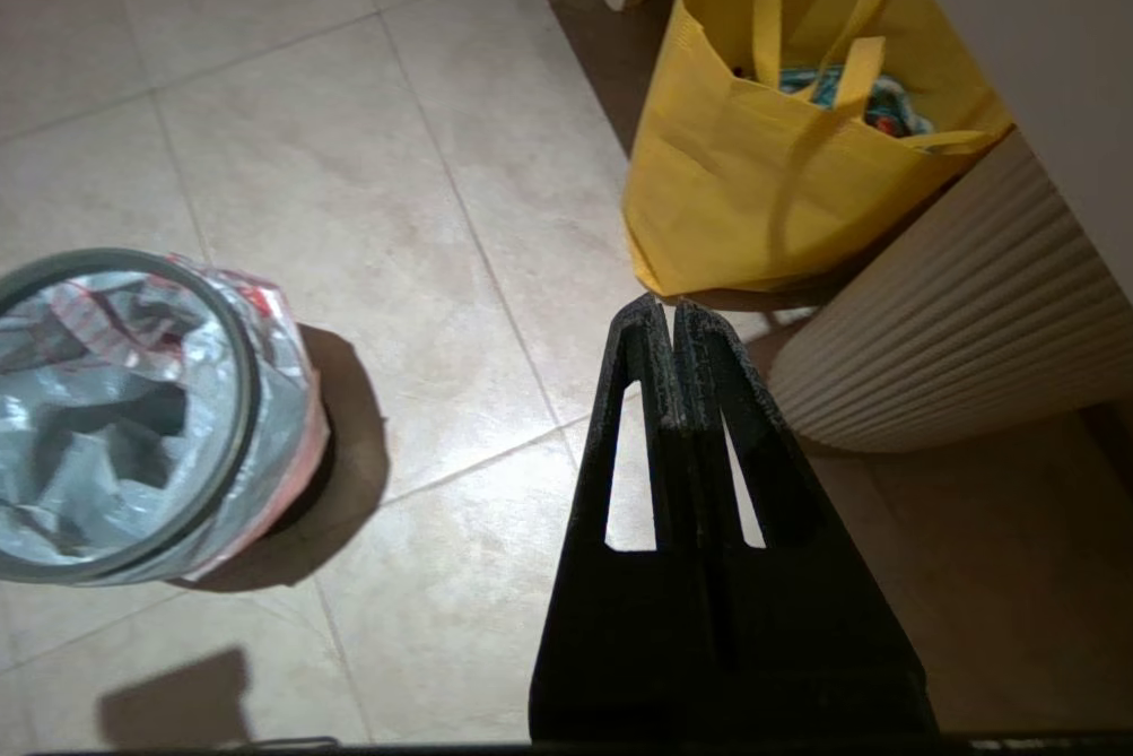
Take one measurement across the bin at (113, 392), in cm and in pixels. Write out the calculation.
Real size ≈ 26.2 cm
Endpoints: (113, 248), (113, 585)
Apparent size = 585 − 248 = 337 px
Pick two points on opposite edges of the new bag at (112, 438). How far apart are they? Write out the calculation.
Real size ≈ 26.4 cm
Endpoints: (96, 249), (126, 585)
Apparent size = √((126 − 96)² + (585 − 249)²) = 337 px
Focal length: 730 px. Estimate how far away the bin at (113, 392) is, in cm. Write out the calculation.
Distance = focal length × real size ÷ apparent size = 730 × 26.2 ÷ 337 = 56.8 cm
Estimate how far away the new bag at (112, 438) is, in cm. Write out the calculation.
Distance = focal length × real size ÷ apparent size = 730 × 26.4 ÷ 337 = 57.2 cm
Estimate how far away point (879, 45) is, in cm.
58.0
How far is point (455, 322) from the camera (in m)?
0.849
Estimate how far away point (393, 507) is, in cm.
79.4
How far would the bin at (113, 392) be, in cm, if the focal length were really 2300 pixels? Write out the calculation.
Distance = focal length × real size ÷ apparent size = 2300 × 26.2 ÷ 337 = 178.8 cm
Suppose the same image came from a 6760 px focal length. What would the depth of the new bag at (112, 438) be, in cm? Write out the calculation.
Distance = focal length × real size ÷ apparent size = 6760 × 26.4 ÷ 337 = 529.6 cm
